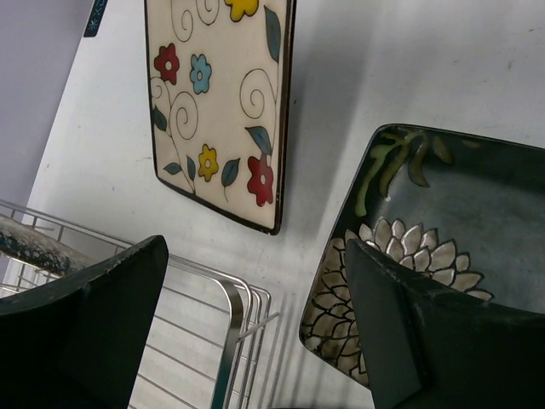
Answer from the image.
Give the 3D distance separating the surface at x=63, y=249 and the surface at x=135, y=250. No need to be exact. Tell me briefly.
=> About 0.17 m apart.
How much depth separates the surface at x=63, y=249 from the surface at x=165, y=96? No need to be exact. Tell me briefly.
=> Estimated 0.09 m.
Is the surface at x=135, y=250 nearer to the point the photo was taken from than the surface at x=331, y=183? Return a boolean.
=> true
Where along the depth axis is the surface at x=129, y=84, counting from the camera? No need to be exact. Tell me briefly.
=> I'd say 0.45 m.
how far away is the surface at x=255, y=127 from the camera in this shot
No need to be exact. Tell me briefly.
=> Roughly 0.25 m.
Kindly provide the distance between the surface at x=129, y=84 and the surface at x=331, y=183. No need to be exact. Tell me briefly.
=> Just about 0.32 m.
